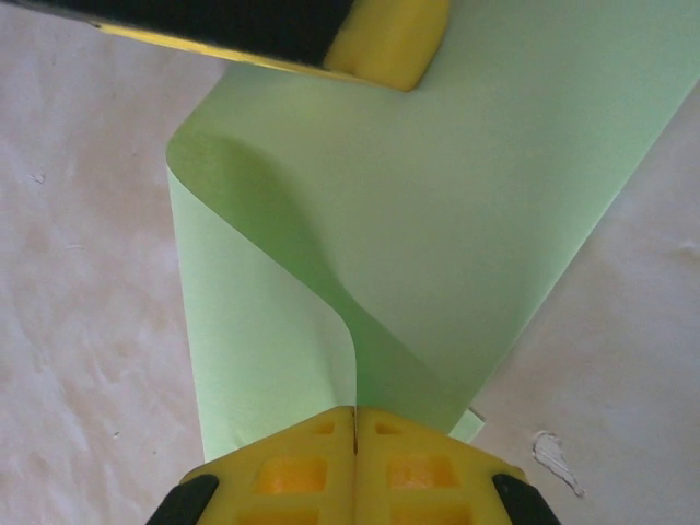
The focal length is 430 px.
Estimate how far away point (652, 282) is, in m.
0.077
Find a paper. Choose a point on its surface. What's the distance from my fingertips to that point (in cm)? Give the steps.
Where the fingertips would meet: at (353, 429), depth ≈ 9.3 cm
Paper: at (423, 213), depth ≈ 9.1 cm
Ahead = object depth - fingertip depth = 9.1 - 9.3 = -0.2 cm
Right of the fingertips ≈ 1.5 cm
Down from the fingertips ≈ -4.7 cm
Total distance = sqrt(ahead^2 + right^2 + down^2) = sqrt((-0.2)^2 + 1.5^2 + (-4.7)^2) = 4.9 cm
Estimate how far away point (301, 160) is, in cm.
10.2
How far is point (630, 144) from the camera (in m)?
0.079
